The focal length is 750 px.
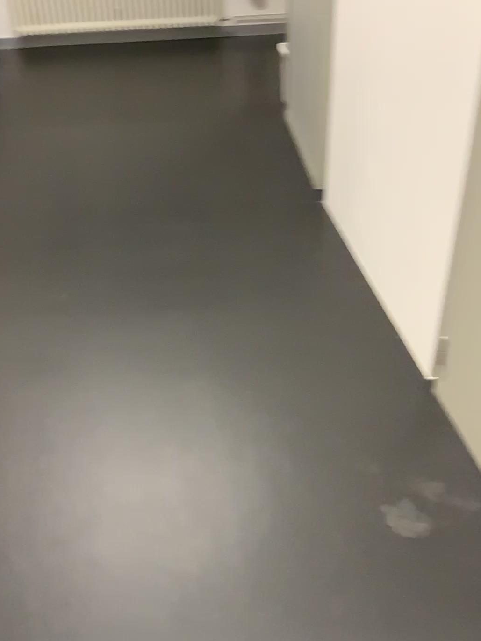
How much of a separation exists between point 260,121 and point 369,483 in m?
2.76

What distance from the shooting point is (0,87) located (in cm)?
491

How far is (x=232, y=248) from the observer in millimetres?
2954

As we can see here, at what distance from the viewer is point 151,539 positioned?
1.73 meters

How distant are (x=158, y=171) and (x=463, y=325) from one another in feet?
6.64

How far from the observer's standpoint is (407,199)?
240 centimetres

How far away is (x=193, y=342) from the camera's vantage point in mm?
2409

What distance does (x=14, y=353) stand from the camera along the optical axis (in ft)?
7.81

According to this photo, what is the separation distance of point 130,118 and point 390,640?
3448mm

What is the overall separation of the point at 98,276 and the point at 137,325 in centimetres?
38

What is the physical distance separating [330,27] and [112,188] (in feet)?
3.94

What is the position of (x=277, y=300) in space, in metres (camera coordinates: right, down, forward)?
(0.13, -0.07, 2.62)

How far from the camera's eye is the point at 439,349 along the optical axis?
224cm

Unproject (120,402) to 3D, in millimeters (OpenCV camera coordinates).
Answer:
(-348, 237, 2163)

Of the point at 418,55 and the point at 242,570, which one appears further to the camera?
the point at 418,55

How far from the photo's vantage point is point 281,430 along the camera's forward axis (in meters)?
2.04

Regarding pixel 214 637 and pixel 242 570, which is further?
pixel 242 570

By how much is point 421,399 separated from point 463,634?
30.5 inches

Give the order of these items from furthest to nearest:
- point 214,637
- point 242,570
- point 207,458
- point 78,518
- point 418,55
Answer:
point 418,55
point 207,458
point 78,518
point 242,570
point 214,637

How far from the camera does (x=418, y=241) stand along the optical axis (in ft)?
7.63

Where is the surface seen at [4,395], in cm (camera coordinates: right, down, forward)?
(-69, 22, 220)

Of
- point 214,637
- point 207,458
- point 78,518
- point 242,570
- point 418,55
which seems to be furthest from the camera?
point 418,55
